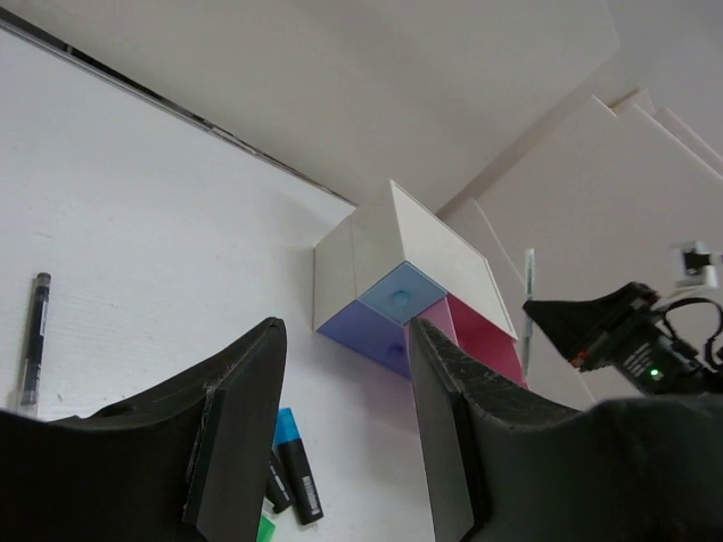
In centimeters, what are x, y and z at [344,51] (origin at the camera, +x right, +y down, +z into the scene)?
(-2.6, -32.9, 67.1)

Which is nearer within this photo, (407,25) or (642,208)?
(407,25)

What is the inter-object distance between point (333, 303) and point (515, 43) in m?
0.56

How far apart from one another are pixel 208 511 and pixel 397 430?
1.717 ft

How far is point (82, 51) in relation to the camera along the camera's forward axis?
56.2 centimetres

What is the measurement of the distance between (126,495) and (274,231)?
0.59 metres

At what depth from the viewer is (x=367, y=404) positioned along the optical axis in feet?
1.82

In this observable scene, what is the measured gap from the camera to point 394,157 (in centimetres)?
87.7

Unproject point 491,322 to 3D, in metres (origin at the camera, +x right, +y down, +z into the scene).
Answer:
(0.166, 0.066, 0.568)

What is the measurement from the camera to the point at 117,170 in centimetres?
48.1

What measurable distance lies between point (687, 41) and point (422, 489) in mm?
973

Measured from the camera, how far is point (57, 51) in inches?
20.76

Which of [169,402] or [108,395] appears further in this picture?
[108,395]

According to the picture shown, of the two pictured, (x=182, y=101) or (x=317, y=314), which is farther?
(x=182, y=101)

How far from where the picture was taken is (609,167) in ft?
2.74

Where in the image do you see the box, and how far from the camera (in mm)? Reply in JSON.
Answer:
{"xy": [389, 284], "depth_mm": 503}

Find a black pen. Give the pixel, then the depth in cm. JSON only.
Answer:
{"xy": [33, 341], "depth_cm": 31.4}

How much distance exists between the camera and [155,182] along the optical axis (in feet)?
1.68

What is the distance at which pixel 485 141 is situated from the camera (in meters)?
0.93
